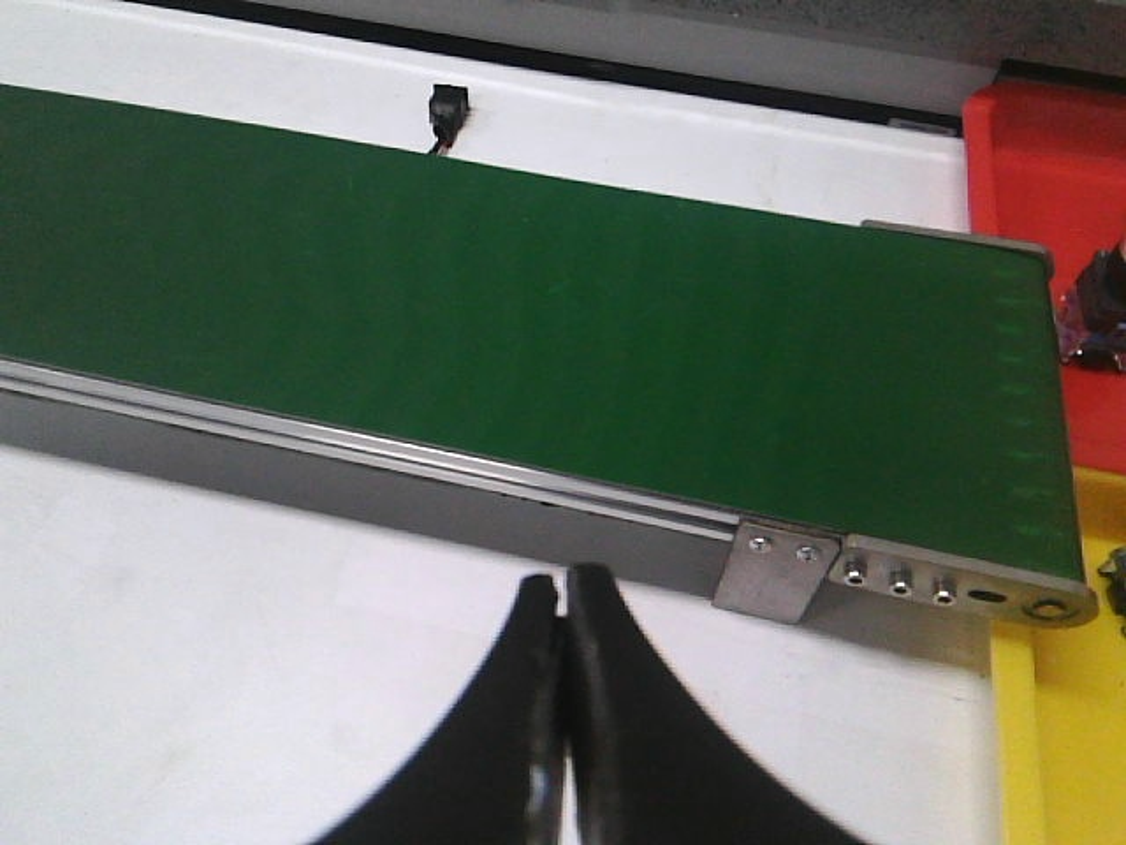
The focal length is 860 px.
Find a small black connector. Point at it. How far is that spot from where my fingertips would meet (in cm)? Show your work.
Where the fingertips would meet: at (580, 639), depth ≈ 11.7 cm
Small black connector: at (451, 97), depth ≈ 50.6 cm
Ahead = object depth - fingertip depth = 50.6 - 11.7 = 38.9 cm
Right of the fingertips ≈ -6.5 cm
Down from the fingertips ≈ -20.9 cm
Straight-line distance = √(ahead² + right² + down²) = √(38.9² + (-6.5)² + (-20.9)²) = 44.6 cm
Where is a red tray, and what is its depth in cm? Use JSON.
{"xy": [1045, 145], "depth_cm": 49.7}
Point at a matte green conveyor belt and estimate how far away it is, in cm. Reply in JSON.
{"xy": [748, 361], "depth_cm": 32.7}
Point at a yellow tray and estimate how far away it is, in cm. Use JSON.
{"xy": [1058, 678], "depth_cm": 32.7}
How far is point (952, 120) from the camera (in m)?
0.52
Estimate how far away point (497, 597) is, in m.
0.34
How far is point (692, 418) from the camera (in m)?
0.31
